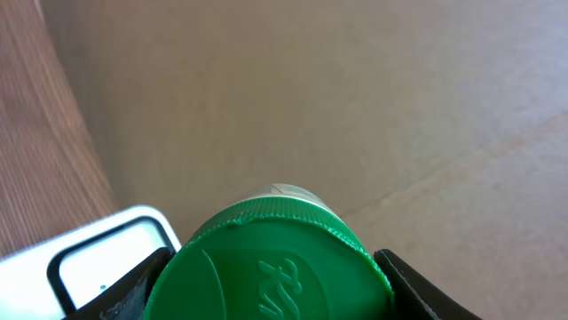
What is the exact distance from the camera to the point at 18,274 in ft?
0.548

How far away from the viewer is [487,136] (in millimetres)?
239

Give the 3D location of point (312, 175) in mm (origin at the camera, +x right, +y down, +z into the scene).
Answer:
(31, 16, 283)

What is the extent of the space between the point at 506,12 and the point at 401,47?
0.085m

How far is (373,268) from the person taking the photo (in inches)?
2.71

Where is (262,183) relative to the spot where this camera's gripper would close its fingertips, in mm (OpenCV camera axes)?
(-20, -9, 203)

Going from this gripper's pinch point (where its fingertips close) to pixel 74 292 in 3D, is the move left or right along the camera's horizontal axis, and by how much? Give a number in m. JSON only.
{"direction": "left", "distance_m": 0.131}

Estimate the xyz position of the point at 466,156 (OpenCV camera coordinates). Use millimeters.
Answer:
(157, -2, 243)

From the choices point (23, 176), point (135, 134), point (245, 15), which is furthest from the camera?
point (135, 134)

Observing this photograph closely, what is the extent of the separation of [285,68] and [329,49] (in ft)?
0.159

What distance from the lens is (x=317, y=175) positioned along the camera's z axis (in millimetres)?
282

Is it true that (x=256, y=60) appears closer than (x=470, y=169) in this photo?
No

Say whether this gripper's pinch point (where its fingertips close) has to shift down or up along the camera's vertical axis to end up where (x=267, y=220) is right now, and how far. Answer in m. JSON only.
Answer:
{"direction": "up", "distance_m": 0.020}

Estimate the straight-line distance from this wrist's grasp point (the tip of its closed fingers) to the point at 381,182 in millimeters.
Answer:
192

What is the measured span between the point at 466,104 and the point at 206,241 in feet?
0.852

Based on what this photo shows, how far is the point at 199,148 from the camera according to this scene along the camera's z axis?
0.326m

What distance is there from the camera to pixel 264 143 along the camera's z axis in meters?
0.301

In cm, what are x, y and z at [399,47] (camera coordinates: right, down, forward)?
(11.0, -10.3, 26.6)

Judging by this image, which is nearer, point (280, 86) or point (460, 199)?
point (460, 199)

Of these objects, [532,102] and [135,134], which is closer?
[532,102]

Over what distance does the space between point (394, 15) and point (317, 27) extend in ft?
0.243

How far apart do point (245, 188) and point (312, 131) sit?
0.093 meters

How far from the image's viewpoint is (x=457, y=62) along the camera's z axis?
251mm

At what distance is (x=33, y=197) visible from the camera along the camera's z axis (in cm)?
25.3

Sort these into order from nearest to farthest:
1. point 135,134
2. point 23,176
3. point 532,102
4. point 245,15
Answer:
point 532,102, point 23,176, point 245,15, point 135,134

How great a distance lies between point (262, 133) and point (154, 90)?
15.6 centimetres

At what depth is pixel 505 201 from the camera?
0.232 metres
